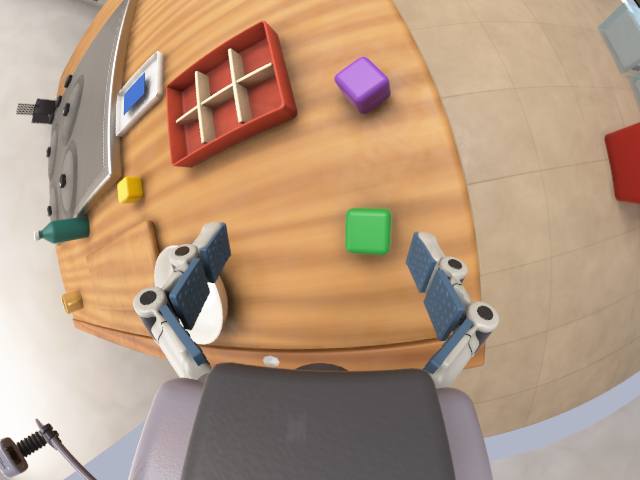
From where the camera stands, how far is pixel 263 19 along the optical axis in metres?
0.299

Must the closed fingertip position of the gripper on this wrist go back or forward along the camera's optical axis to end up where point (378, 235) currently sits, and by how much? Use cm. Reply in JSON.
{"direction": "forward", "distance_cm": 11.3}

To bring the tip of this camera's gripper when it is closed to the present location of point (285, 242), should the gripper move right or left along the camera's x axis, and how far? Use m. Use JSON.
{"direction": "left", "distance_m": 0.048}

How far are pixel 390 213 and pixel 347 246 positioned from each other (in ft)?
0.192

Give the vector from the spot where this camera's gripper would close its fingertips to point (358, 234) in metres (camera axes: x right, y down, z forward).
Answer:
(0.041, -0.007, 0.120)

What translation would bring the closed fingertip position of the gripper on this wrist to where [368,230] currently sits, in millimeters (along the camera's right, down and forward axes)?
(51, -11, 116)

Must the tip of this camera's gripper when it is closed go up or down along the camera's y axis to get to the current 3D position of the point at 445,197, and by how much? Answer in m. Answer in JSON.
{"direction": "up", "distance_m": 0.053}

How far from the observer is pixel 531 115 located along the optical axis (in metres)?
0.818

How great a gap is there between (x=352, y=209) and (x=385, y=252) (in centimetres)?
5.8

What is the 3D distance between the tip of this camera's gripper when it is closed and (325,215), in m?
0.184

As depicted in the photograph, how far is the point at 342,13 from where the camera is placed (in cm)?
26.1

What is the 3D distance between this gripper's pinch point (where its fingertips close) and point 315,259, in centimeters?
19.7

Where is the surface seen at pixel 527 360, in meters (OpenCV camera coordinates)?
(1.244, 0.722, 0.986)

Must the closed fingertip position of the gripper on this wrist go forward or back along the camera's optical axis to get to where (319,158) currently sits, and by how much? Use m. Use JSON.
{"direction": "forward", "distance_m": 0.171}

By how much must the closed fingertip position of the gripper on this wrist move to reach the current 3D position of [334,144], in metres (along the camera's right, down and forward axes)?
(0.019, -0.124, 0.162)

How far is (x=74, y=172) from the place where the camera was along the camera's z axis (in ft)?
1.728

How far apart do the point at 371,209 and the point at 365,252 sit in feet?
0.152

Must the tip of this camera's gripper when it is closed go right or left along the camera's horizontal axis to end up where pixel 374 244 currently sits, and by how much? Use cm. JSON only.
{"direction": "right", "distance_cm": 5.8}

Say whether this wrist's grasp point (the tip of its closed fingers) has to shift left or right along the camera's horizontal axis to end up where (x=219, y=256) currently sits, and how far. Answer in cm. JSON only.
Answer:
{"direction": "left", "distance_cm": 5.3}

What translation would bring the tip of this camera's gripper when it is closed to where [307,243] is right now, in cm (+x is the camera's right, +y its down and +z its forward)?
(-1.7, 0.3, 19.5)
